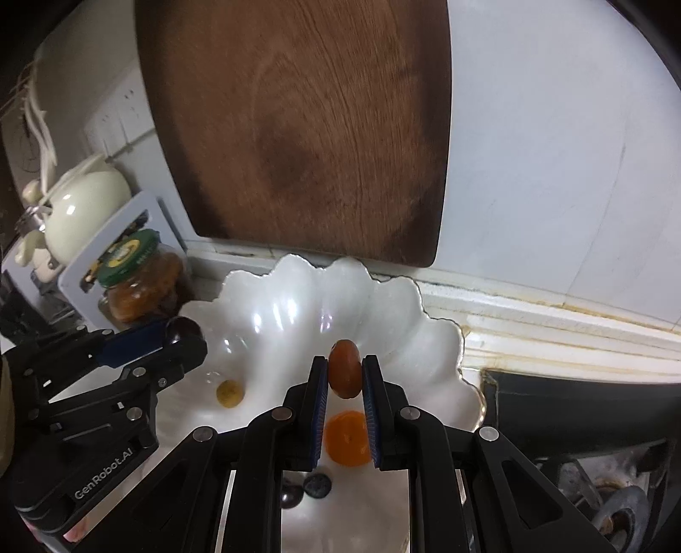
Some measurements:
Which is nearer to us in this shot, the spot at pixel (259, 298) or the spot at pixel (192, 95)?

It looks like the spot at pixel (192, 95) is nearer.

Given 0.092 metres, is the spot at pixel (289, 132) nearer the camera than that?

no

How far off is the spot at pixel (410, 369) from whoever took this picture?

Estimated at 0.219 metres.

What is the distance between the camera and the spot at pixel (397, 102)?

Maybe 0.119 metres.

Depth reading at the spot at pixel (281, 183)?

Around 0.189 metres.

How far off is the spot at pixel (281, 354) from whoever took this picture?

Roughly 0.259 metres.

